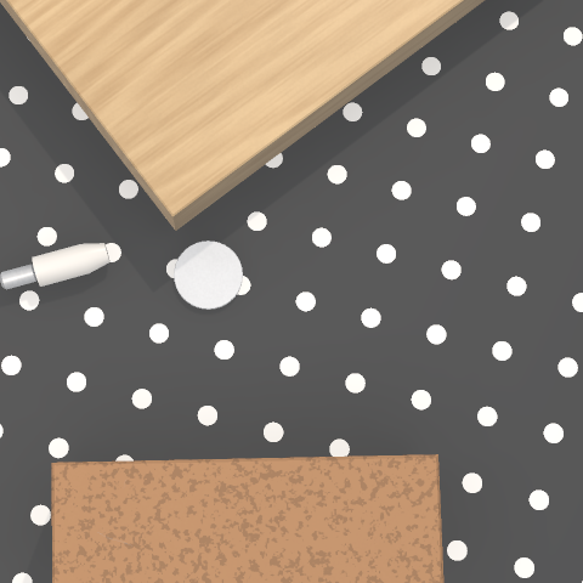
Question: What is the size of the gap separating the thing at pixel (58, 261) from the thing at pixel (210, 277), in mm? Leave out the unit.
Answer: 20

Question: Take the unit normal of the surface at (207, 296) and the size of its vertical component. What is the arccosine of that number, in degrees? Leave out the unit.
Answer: 0

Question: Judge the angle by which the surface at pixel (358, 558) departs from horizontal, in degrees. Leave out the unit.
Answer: 0

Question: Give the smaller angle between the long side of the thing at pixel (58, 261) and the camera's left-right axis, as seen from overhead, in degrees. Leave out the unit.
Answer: 16

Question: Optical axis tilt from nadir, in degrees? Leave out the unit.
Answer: 8

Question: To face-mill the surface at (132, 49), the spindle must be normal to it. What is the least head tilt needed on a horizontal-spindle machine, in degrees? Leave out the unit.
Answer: 90

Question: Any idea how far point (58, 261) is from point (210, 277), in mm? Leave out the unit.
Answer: 46

